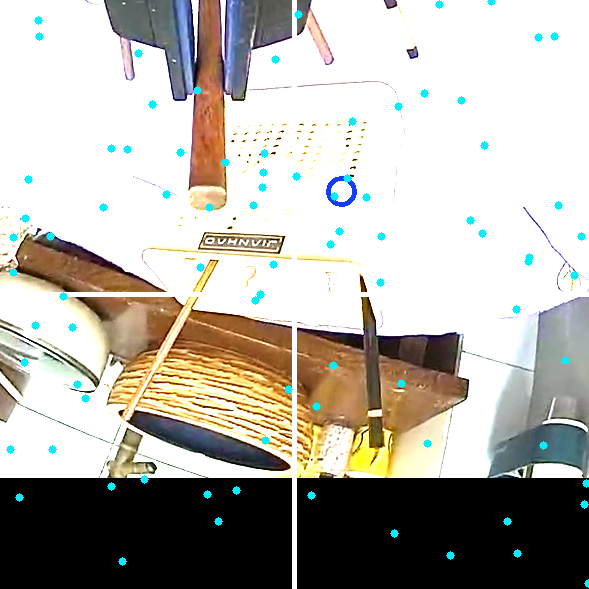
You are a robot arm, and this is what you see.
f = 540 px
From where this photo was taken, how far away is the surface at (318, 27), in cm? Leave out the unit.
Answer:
33.6
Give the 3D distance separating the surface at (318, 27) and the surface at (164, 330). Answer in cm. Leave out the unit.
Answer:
67.1
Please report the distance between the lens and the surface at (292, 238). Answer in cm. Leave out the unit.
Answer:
30.2
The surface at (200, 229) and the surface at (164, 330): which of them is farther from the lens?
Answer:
surface at (164, 330)
